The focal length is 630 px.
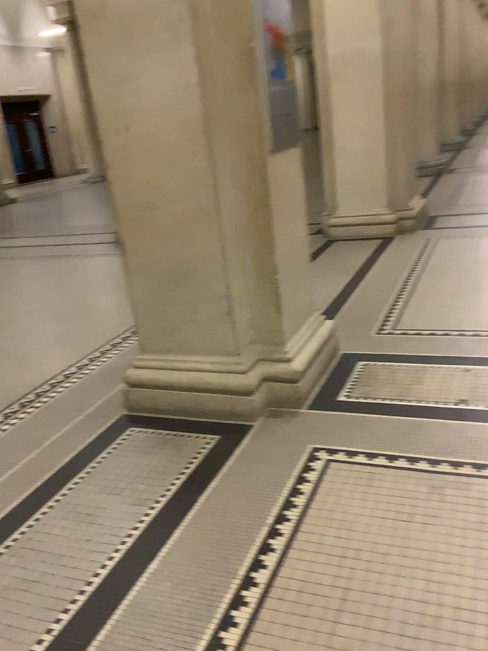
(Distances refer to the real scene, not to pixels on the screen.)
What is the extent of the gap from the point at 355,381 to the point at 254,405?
586 mm

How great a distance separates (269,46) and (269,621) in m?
2.30

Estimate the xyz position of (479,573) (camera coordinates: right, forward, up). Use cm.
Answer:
(69, 181, -73)

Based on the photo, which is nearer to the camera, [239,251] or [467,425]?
[467,425]

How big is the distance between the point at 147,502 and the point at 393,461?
96 centimetres

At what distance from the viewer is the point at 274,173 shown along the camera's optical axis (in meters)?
2.90

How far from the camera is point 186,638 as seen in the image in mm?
1701

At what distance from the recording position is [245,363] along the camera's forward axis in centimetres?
298

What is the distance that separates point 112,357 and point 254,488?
181cm

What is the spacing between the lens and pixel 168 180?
2738 mm

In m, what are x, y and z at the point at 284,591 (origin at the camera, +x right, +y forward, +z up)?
(0.12, 1.84, -0.79)

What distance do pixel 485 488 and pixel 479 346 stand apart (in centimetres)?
136

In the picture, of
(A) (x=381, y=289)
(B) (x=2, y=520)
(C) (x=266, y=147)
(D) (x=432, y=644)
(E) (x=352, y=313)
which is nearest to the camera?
(D) (x=432, y=644)

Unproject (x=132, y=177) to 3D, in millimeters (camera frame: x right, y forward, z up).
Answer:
(-491, 2792, 657)

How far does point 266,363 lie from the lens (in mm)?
2975

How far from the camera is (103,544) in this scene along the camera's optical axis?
2.15 metres

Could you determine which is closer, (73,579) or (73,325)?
(73,579)

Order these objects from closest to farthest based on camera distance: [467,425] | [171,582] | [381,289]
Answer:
[171,582] → [467,425] → [381,289]

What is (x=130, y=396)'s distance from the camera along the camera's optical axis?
3.12 metres

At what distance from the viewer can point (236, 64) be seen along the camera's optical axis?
2638 mm

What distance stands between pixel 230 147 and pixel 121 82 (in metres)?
0.53

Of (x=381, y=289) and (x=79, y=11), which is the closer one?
(x=79, y=11)

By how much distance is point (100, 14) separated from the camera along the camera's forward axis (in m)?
2.60
